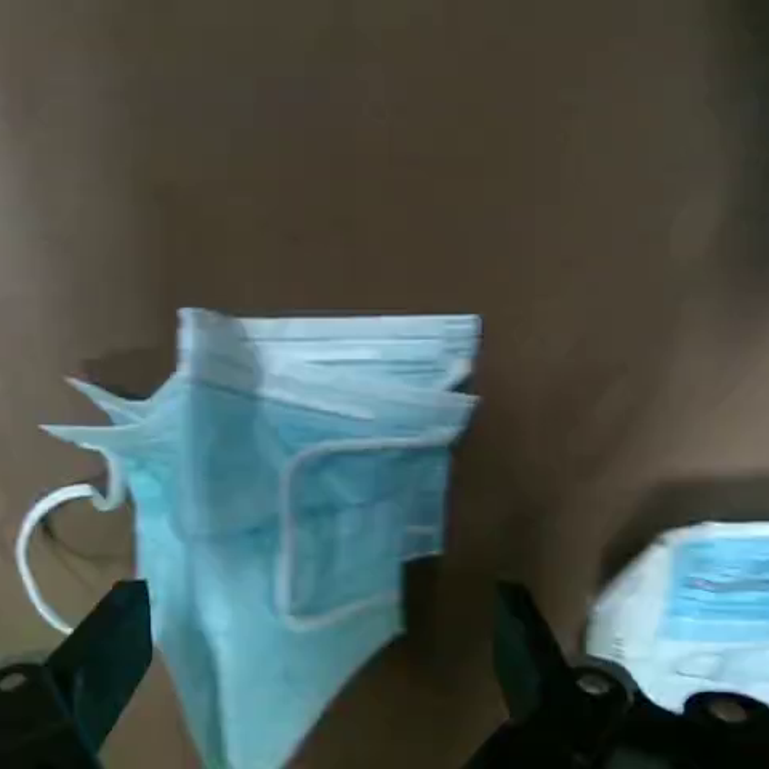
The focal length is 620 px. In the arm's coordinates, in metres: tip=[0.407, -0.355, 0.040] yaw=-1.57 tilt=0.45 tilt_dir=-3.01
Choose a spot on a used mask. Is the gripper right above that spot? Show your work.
Used mask: pixel (300, 481)
Where the gripper would land: (324, 511)
Error right in the image ≈ -0.007 m
Error up in the image ≈ 0.010 m
Image right, in the arm's axes = (cos(yaw), sin(yaw)) = (cos(-1.57), sin(-1.57)) = (0.001, -1.000)
Image up, in the arm's axes = (-sin(yaw), cos(yaw)) = (1.000, 0.001)
Move = error right × image right + error up × image up = -0.007 × (0.001, -1.000) + 0.010 × (1.000, 0.001) = (0.010, 0.007) m
Goal = tip + move = (0.407, -0.355) + (0.010, 0.007) = (0.417, -0.348) m
Length of the move = √(0.010² + 0.007²) = 0.012 m
Lined up (within 0.02 m)? 0.012 < 0.02, so yes
